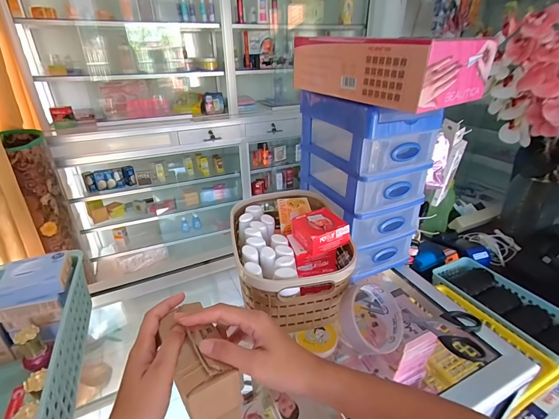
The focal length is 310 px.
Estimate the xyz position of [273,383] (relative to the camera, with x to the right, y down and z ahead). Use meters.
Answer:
(-0.005, 0.160, 0.280)

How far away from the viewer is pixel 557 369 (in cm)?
53.5

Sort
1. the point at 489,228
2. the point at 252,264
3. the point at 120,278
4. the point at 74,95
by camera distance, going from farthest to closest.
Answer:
the point at 120,278
the point at 74,95
the point at 489,228
the point at 252,264

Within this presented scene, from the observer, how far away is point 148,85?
1.790m

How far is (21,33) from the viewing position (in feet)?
4.660

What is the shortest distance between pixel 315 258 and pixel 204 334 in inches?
6.75

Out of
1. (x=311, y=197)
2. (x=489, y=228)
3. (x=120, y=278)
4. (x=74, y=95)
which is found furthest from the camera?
(x=120, y=278)

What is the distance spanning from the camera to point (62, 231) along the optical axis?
4.215 feet

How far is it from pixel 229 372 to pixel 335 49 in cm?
37.3

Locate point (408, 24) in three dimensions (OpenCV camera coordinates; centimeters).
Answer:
(90.9, -130.2, 215.5)

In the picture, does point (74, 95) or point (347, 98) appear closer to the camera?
point (347, 98)

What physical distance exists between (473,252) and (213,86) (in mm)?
1746

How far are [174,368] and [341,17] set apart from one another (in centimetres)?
219.6

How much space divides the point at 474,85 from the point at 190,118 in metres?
1.576

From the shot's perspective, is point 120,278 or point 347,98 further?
point 120,278

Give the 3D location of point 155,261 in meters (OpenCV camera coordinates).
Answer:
(-0.767, 0.324, 1.887)

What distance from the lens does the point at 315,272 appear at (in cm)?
41.8

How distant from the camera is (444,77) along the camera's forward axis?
31.9cm

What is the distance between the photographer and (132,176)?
1.625m

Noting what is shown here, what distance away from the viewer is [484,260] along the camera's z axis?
844mm

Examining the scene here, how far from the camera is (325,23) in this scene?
197.5cm

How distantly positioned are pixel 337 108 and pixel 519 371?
1.292 feet

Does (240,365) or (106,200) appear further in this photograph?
(106,200)
